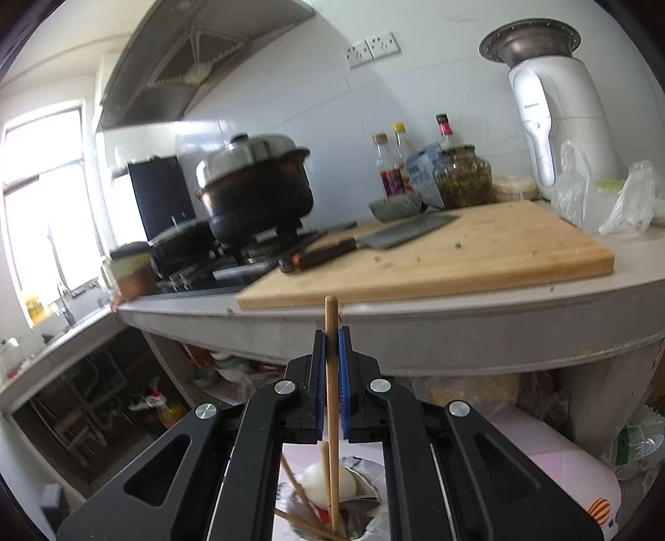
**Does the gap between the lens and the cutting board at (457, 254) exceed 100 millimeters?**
yes

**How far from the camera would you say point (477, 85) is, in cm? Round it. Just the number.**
46

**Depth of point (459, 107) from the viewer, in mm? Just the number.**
520

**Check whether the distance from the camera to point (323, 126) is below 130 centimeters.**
yes

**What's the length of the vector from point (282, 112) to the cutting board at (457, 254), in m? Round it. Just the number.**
0.82

